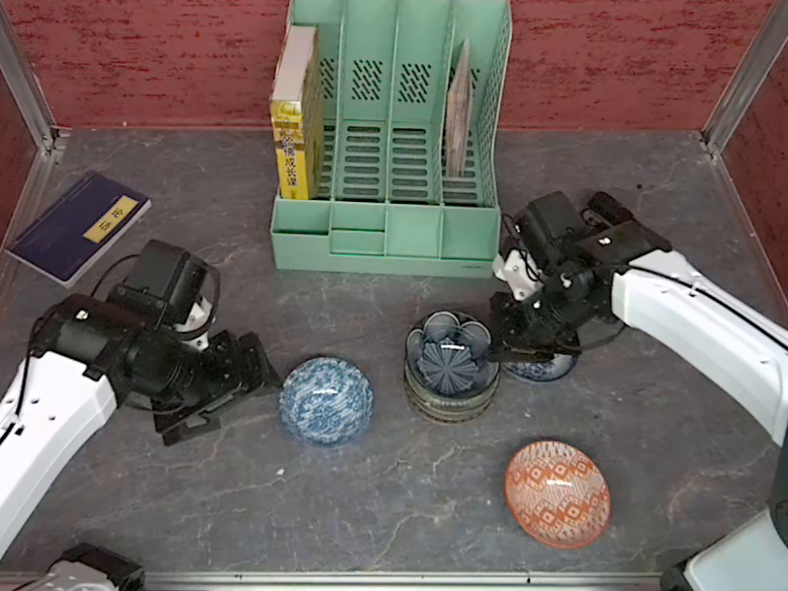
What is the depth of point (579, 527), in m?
0.81
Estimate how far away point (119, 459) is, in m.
0.88
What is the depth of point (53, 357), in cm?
51.3
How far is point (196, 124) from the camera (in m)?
1.26
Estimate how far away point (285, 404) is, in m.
0.88
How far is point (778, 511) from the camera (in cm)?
49.1
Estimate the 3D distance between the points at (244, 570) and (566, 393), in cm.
46.1
